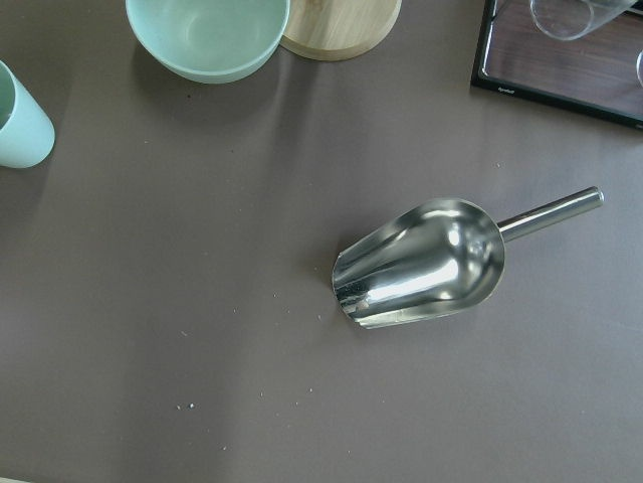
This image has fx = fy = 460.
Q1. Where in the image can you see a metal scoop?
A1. (421, 261)

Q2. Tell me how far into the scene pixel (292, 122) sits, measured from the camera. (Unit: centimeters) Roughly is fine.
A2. I'd say 44cm.

